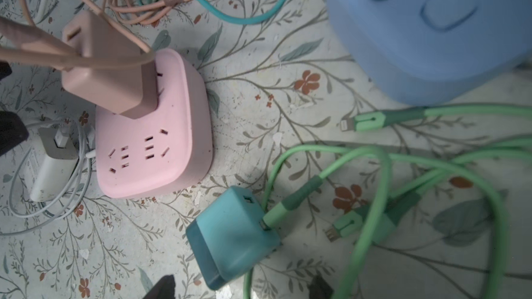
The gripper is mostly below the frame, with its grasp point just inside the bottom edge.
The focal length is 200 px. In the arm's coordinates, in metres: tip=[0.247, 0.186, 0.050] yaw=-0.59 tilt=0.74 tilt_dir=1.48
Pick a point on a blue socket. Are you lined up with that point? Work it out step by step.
Blue socket: at (432, 42)
Spot straight below the gripper: (265, 263)
Offset right in the picture ≈ 0.086 m
Offset up in the picture ≈ 0.097 m
Picture right, in the arm's axes = (cos(yaw), sin(yaw)) = (cos(-0.59), sin(-0.59)) = (0.831, -0.556)
Picture up, in the arm's axes = (-sin(yaw), cos(yaw)) = (0.556, 0.831)
Move = offset right × picture right + offset up × picture up = 0.086 × (0.831, -0.556) + 0.097 × (0.556, 0.831) = (0.125, 0.033) m
New position = tip + move = (0.247, 0.186) + (0.125, 0.033) = (0.372, 0.219) m
Length of the move = √(0.125² + 0.033²) = 0.129 m
Lined up (within 0.02 m)? 0.129 ≥ 0.02, so no
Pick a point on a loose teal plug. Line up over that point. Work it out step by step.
Loose teal plug: at (235, 235)
Spot straight below the gripper: (265, 263)
Offset right in the picture ≈ -0.008 m
Offset up in the picture ≈ 0.019 m
Picture right, in the arm's axes = (cos(yaw), sin(yaw)) = (cos(-0.59), sin(-0.59)) = (0.831, -0.556)
Picture up, in the arm's axes = (-sin(yaw), cos(yaw)) = (0.556, 0.831)
Move = offset right × picture right + offset up × picture up = -0.008 × (0.831, -0.556) + 0.019 × (0.556, 0.831) = (0.004, 0.020) m
New position = tip + move = (0.247, 0.186) + (0.004, 0.020) = (0.251, 0.206) m
Length of the move = √(0.004² + 0.020²) = 0.02040 m
Lined up before moving (within 0.02 m)? 0.02040 ≥ 0.02, so no
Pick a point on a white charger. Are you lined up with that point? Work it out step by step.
White charger: at (54, 163)
Spot straight below the gripper: (265, 263)
Offset right in the picture ≈ -0.205 m
Offset up in the picture ≈ 0.074 m
Picture right, in the arm's axes = (cos(yaw), sin(yaw)) = (cos(-0.59), sin(-0.59)) = (0.831, -0.556)
Picture up, in the arm's axes = (-sin(yaw), cos(yaw)) = (0.556, 0.831)
Move = offset right × picture right + offset up × picture up = -0.205 × (0.831, -0.556) + 0.074 × (0.556, 0.831) = (-0.129, 0.175) m
New position = tip + move = (0.247, 0.186) + (-0.129, 0.175) = (0.118, 0.361) m
Length of the move = √((-0.129)² + 0.175²) = 0.217 m
Lined up (within 0.02 m)? 0.217 ≥ 0.02, so no
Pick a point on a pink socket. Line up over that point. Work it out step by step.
Pink socket: at (153, 163)
Spot straight below the gripper: (265, 263)
Offset right in the picture ≈ -0.069 m
Offset up in the picture ≈ 0.062 m
Picture right, in the arm's axes = (cos(yaw), sin(yaw)) = (cos(-0.59), sin(-0.59)) = (0.831, -0.556)
Picture up, in the arm's axes = (-sin(yaw), cos(yaw)) = (0.556, 0.831)
Move = offset right × picture right + offset up × picture up = -0.069 × (0.831, -0.556) + 0.062 × (0.556, 0.831) = (-0.023, 0.090) m
New position = tip + move = (0.247, 0.186) + (-0.023, 0.090) = (0.224, 0.276) m
Length of the move = √((-0.023)² + 0.090²) = 0.093 m
Lined up before moving (within 0.02 m)? 0.093 ≥ 0.02, so no
